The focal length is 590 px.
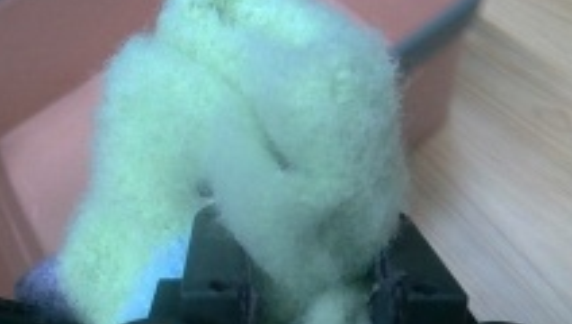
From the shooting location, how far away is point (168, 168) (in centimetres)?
8.8

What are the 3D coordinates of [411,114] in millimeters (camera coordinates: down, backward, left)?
(-21, -282, -58)

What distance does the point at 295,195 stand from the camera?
7.9 cm

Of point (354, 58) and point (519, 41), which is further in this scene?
point (519, 41)

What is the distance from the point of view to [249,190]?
0.080m

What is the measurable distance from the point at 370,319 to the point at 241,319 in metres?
0.021

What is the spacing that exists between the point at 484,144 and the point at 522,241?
0.056 meters

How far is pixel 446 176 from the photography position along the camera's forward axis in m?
0.298

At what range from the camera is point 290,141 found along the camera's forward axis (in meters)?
0.079

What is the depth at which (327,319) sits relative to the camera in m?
0.081

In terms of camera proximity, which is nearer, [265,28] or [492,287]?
[265,28]

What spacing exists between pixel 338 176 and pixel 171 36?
0.033 metres

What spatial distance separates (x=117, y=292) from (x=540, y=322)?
0.214 meters

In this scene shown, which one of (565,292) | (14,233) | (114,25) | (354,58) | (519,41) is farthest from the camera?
(114,25)

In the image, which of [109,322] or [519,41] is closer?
[109,322]

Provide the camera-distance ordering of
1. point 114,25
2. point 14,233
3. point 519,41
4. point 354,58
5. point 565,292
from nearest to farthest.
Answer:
point 354,58
point 565,292
point 14,233
point 519,41
point 114,25

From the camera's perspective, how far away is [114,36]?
1.208 ft

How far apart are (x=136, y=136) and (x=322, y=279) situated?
3.5 centimetres

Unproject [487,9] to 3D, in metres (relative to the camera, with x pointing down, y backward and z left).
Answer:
(-0.086, -0.356, -0.114)

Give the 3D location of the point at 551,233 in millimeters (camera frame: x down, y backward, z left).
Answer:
(33, -273, -120)

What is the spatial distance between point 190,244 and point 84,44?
30.8 cm

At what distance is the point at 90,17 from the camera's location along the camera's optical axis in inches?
13.85

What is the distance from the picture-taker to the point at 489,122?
312 millimetres
